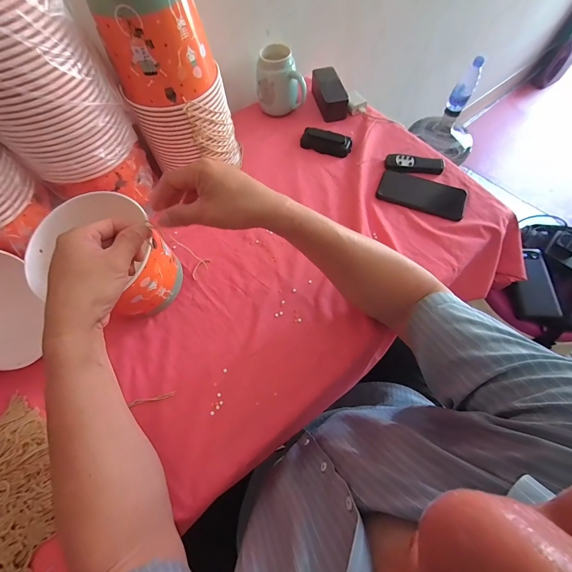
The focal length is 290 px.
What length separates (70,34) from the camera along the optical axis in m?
0.335

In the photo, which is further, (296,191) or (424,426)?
(296,191)

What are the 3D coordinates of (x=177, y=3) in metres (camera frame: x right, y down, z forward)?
(-0.138, -0.358, 0.368)

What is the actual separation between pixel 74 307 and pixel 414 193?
22.66 inches

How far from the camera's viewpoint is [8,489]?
1.158 ft

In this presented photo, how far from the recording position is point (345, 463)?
0.340 meters

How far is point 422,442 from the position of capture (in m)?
0.295

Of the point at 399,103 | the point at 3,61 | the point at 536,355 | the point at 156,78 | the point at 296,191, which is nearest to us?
the point at 536,355

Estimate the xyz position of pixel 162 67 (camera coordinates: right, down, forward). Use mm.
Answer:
(-171, -304, 404)

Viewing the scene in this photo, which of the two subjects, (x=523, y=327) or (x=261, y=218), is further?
(x=523, y=327)

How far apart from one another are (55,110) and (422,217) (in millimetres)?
582

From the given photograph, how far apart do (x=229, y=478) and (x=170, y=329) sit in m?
0.234

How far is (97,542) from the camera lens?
264 mm

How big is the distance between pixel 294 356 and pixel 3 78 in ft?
1.555

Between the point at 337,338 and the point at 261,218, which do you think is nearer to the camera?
the point at 261,218

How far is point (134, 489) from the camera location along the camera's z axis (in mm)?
292

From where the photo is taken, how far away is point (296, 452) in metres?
0.454

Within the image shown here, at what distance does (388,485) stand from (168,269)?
377 millimetres

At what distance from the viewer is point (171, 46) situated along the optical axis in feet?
1.281

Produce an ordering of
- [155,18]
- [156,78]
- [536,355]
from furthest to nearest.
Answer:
[156,78] > [155,18] > [536,355]

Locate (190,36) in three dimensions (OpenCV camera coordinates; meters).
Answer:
(-0.134, -0.349, 0.407)

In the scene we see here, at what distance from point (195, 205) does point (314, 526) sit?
0.360m

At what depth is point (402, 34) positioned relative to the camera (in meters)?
1.331
